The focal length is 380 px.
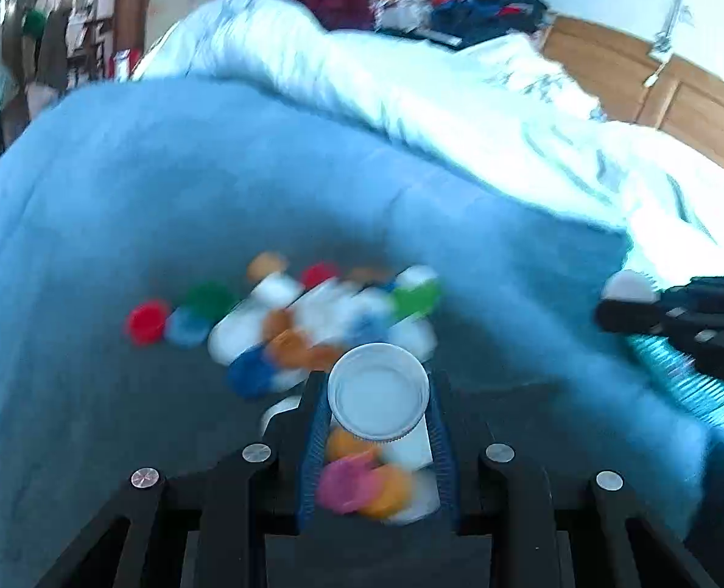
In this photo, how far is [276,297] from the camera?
27.8 cm

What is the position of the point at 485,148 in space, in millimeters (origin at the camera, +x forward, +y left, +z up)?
(623, -224, 266)

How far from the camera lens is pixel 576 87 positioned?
97.2 cm

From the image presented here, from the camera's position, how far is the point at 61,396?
0.188 meters

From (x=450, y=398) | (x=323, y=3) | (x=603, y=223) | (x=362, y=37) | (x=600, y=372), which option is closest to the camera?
(x=450, y=398)

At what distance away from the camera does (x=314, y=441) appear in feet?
0.304

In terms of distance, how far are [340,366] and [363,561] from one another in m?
0.125

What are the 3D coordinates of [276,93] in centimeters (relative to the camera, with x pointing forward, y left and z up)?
(79.9, 21.2, 48.5)

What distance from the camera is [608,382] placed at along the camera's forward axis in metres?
0.291

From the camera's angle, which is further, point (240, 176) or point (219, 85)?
point (219, 85)

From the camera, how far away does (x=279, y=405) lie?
8.43 inches

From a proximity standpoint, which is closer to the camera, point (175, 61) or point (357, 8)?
point (175, 61)

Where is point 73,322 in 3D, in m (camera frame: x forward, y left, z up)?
(0.235, 0.232, -0.024)

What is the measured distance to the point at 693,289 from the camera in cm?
16.0

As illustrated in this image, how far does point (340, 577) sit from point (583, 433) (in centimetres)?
20.9

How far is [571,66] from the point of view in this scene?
1251mm

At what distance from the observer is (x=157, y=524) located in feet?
0.183

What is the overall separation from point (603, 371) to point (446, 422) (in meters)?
0.297

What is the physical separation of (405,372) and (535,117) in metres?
0.841

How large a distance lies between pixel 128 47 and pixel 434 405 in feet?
6.126

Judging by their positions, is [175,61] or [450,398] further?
[175,61]

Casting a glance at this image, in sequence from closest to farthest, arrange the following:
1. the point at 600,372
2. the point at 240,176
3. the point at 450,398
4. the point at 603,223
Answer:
1. the point at 450,398
2. the point at 600,372
3. the point at 240,176
4. the point at 603,223

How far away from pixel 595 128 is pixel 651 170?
0.170 m
